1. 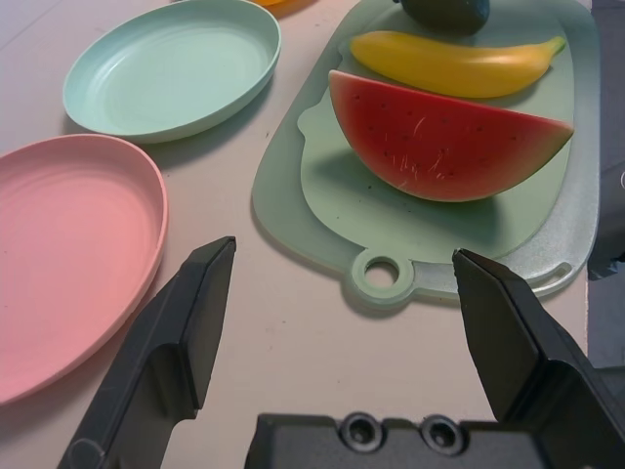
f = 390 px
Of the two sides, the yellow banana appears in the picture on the right.
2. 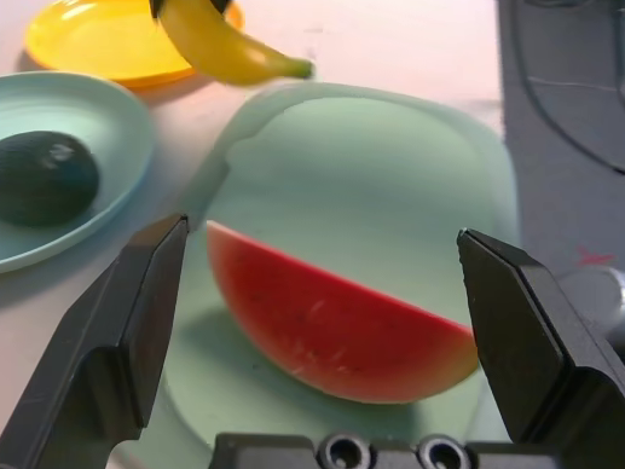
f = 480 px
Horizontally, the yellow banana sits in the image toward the left.
